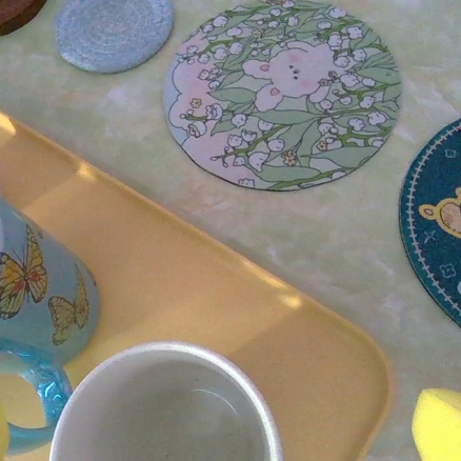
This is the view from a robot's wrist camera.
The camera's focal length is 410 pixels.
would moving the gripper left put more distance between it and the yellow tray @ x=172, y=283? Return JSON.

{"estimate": false}

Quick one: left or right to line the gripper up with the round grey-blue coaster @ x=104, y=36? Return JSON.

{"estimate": "left"}

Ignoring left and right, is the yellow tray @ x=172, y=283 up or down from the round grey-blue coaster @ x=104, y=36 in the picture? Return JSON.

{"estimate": "down"}

